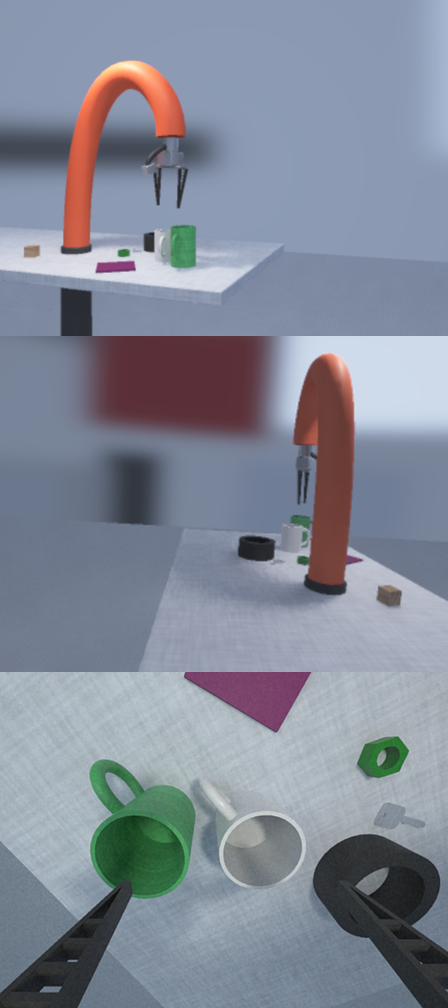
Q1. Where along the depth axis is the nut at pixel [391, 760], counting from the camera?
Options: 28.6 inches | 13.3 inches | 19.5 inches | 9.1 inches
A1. 9.1 inches

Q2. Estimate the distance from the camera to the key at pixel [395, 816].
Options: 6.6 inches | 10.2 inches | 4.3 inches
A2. 10.2 inches

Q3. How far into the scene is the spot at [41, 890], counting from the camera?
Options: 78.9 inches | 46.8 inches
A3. 46.8 inches

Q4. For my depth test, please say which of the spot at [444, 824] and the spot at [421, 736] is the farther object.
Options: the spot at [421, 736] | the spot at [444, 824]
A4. the spot at [444, 824]

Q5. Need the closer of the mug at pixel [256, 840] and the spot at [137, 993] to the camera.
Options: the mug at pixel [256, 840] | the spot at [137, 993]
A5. the mug at pixel [256, 840]

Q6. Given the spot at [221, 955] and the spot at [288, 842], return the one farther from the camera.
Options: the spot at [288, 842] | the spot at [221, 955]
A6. the spot at [221, 955]

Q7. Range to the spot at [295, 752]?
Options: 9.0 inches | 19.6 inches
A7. 9.0 inches

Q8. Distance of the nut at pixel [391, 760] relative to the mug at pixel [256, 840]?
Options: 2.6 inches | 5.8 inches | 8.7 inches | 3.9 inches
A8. 5.8 inches

